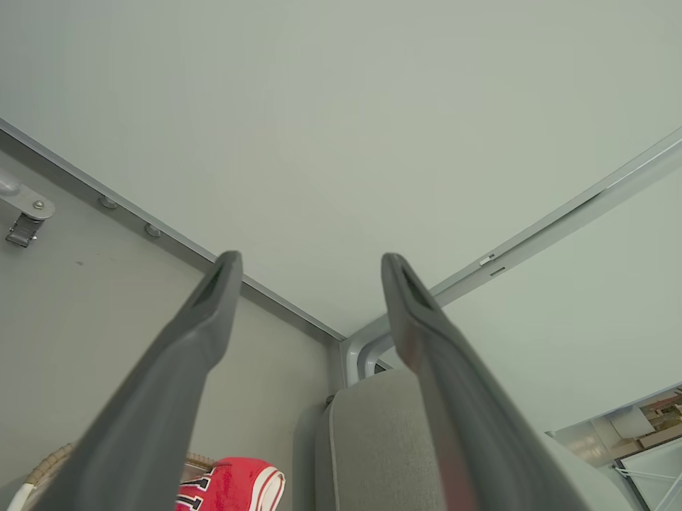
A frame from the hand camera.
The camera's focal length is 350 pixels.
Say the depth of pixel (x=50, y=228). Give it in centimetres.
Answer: Roughly 57.5 centimetres.
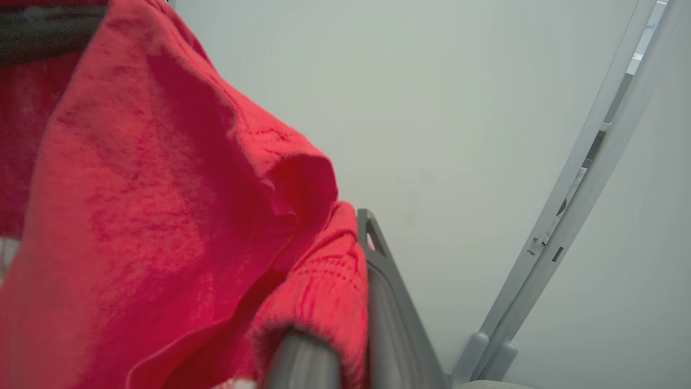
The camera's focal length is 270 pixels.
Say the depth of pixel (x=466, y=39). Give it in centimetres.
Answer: Roughly 50.0 centimetres.
